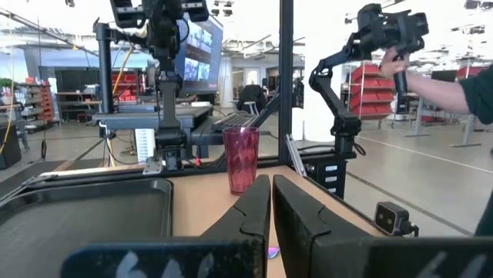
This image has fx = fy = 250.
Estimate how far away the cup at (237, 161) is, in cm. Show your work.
True size ~ 6.7 cm
Edge pixels: (226, 161), (256, 161)
Size in pixels = 256 - 226 = 30 px
Depth = focal length * true size / size in pixels = 250 * 6.7 / 30 = 55.8 cm
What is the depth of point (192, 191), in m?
0.556
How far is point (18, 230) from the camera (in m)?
0.417
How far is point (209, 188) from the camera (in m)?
0.579
